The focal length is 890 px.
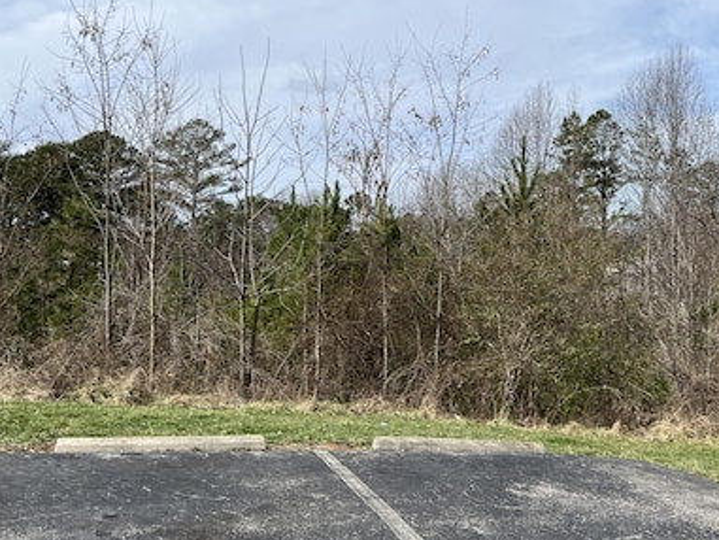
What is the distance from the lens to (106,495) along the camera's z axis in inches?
220

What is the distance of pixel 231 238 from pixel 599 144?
66.1 ft

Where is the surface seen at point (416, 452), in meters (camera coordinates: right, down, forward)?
(0.48, 1.52, 7.52)

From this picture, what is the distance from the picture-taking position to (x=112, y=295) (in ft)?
48.3

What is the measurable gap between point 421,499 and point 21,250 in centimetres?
1269

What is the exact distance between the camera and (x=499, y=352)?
14640 mm

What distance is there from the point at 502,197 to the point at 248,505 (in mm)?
12185

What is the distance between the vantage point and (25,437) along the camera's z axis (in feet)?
24.6

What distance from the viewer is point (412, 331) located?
15.3 meters

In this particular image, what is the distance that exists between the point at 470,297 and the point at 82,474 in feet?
31.1

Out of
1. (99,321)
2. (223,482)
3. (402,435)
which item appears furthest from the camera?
(99,321)

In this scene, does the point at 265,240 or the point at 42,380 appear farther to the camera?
the point at 265,240

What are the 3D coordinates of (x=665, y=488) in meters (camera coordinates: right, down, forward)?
(2.26, 1.61, 6.50)

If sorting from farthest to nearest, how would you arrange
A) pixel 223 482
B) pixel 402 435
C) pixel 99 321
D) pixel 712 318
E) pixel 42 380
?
pixel 712 318 → pixel 99 321 → pixel 42 380 → pixel 402 435 → pixel 223 482

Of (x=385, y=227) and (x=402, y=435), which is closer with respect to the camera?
(x=402, y=435)

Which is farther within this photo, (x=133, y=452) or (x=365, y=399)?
(x=365, y=399)

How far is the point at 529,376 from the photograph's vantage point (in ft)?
48.8

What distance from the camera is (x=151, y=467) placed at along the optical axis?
6.45 m

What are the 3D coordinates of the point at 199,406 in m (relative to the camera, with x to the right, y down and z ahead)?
(-2.03, 1.73, 11.68)

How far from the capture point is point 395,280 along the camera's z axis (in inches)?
601

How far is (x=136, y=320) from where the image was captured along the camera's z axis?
1444cm

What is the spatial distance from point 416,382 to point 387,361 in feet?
2.01

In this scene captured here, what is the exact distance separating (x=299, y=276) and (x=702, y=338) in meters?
8.14
